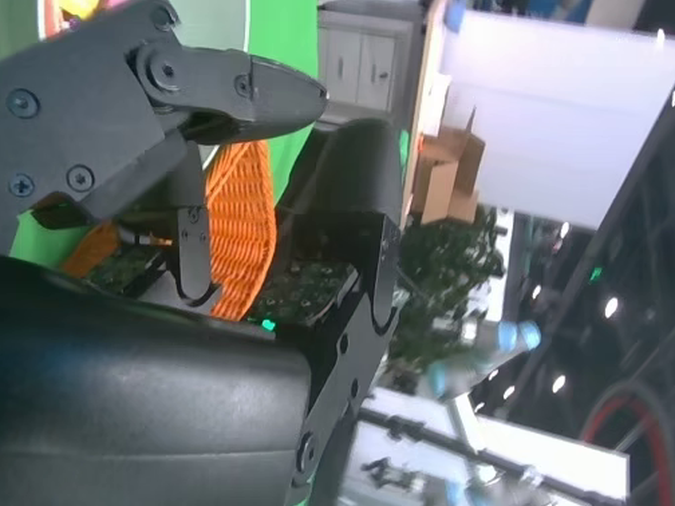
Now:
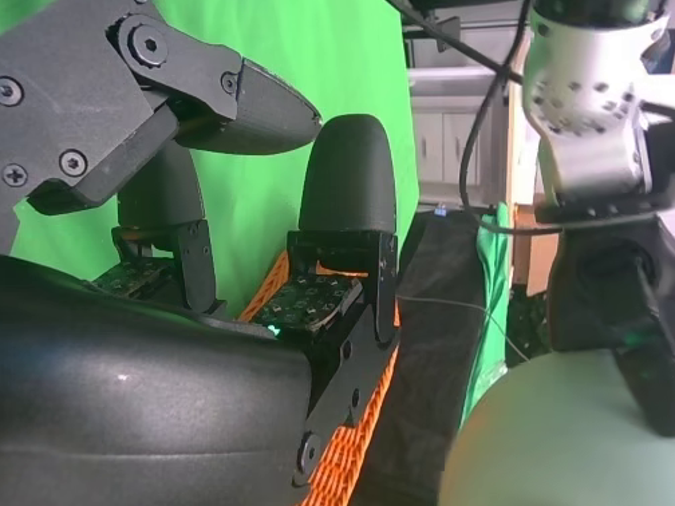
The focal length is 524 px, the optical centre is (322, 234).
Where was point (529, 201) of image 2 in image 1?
[435, 133]
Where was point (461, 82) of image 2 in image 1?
[385, 4]
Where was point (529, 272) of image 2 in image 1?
[426, 201]
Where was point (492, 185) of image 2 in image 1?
[402, 111]
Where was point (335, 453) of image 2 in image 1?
hidden
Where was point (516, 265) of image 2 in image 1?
[415, 193]
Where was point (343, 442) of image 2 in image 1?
hidden
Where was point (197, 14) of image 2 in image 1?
out of view
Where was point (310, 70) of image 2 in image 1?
out of view
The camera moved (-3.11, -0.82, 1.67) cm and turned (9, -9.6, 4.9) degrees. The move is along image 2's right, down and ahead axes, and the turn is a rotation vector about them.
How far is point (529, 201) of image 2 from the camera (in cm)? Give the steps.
Same point in image 1: (435, 133)
Lens distortion: small
With the camera's turn undone = (435, 133) rotated by (-9, 9.6, -4.9) degrees = (522, 200)
Parallax in x = 522 − 529 = -7 px, too small to triangulate
Depth ≈ 225.8 cm
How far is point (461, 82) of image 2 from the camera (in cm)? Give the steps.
Same point in image 1: (385, 4)
Lens distortion: small
With the camera's turn undone = (385, 4) rotated by (-9, 9.6, -4.9) degrees = (454, 83)
Parallax in x = 454 − 461 = -7 px, too small to triangulate
Depth ≈ 206.9 cm
